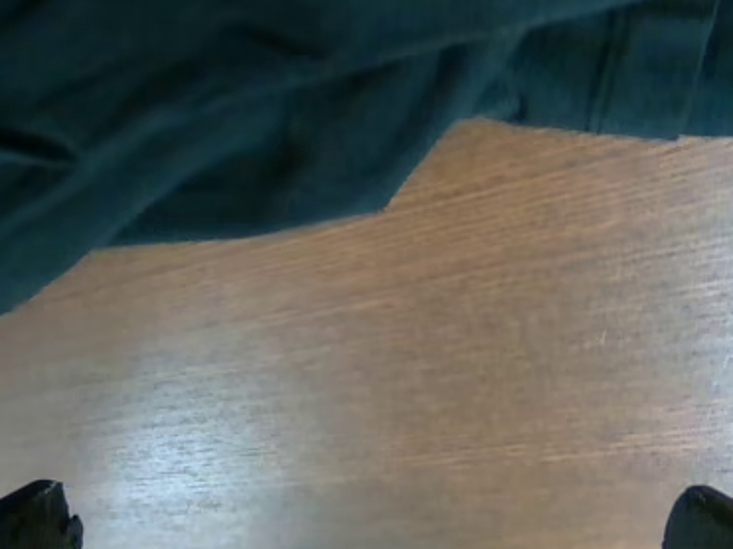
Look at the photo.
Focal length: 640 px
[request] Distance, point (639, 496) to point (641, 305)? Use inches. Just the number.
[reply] 3.1
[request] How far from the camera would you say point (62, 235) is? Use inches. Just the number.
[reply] 9.6
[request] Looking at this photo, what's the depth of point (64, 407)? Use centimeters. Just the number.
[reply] 29.9
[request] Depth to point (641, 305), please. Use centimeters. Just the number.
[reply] 21.0
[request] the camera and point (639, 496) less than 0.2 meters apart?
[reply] no
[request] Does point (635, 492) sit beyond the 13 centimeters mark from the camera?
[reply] yes
